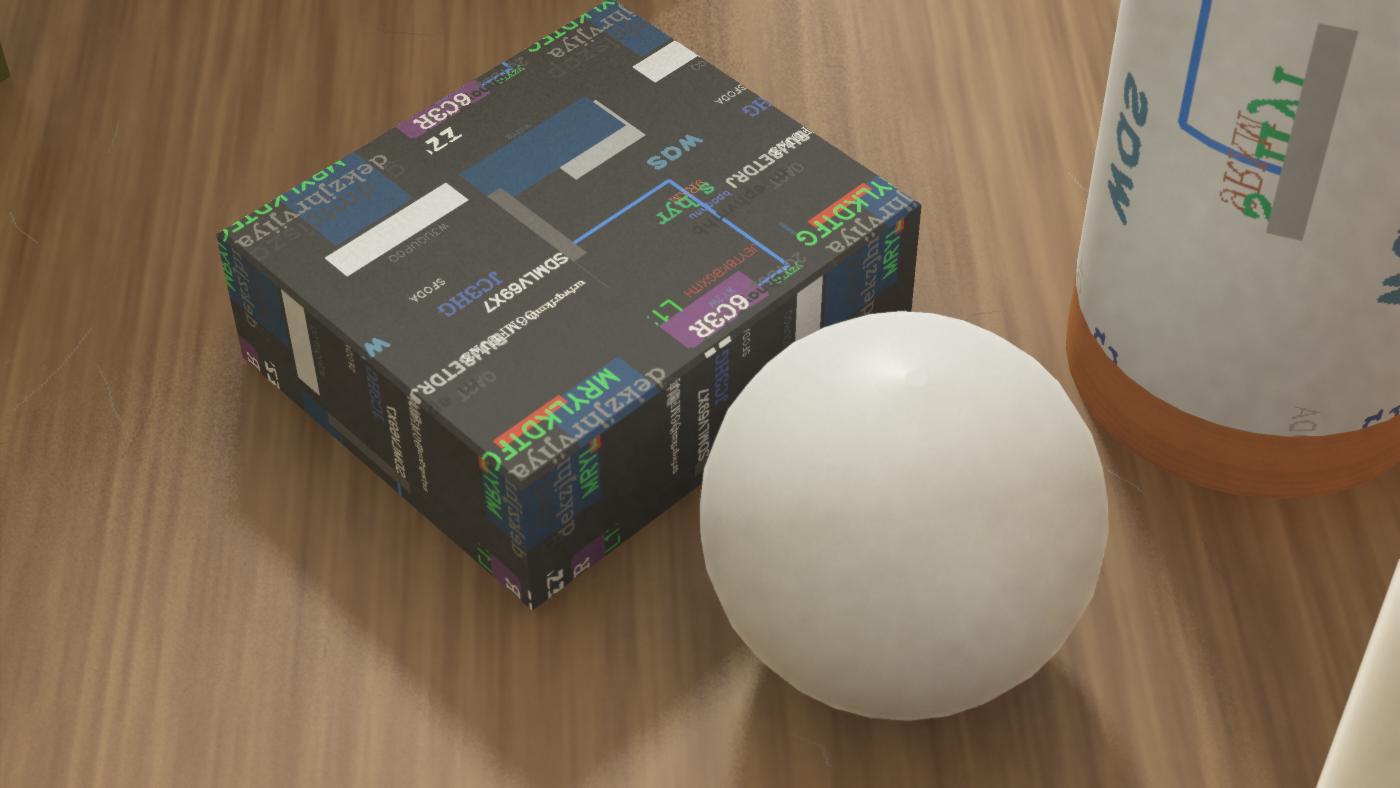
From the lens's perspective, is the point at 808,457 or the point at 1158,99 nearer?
the point at 808,457

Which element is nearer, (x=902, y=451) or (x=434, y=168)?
(x=902, y=451)

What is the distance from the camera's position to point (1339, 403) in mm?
346

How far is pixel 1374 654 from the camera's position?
7.85 inches

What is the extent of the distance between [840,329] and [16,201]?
0.17 metres

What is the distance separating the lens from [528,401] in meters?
0.34

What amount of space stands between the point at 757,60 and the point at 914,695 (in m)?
0.16

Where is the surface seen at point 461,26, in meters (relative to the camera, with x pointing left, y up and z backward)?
(0.045, 0.070, -0.440)

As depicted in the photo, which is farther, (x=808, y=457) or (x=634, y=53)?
(x=634, y=53)

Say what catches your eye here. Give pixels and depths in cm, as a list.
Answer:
- ball [904, 515]: 29.5 cm

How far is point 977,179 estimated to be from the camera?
1.348 ft

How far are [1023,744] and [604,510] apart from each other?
70mm

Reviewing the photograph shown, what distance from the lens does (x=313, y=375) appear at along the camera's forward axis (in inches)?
14.25

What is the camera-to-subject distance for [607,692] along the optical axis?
33.8 centimetres

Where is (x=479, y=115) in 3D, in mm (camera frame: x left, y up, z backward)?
(36, 45, -378)

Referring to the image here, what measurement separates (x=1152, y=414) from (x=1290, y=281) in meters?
0.04

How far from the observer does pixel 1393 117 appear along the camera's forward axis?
0.30 meters

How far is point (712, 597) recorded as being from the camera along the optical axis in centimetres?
35.0
